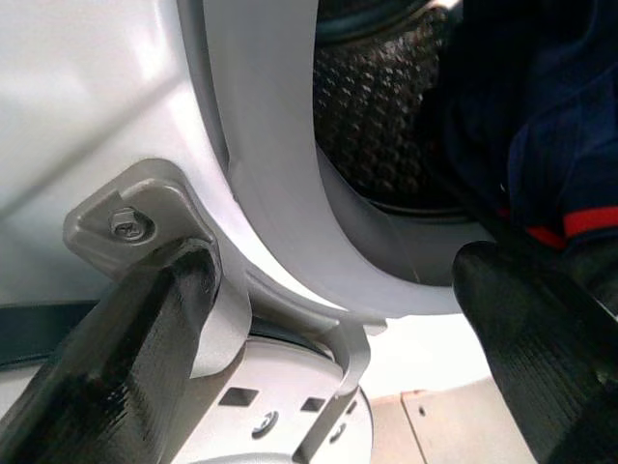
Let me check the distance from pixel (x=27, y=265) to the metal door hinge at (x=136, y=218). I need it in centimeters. around 3.4 centimeters
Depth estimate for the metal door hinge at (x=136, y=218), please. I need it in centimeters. around 10.5 centimeters
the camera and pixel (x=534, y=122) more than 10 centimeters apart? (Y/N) Y
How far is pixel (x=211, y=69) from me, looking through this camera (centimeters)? around 9.8 centimeters
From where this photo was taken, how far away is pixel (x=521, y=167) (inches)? around 8.9 inches
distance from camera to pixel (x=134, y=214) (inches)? around 4.1 inches
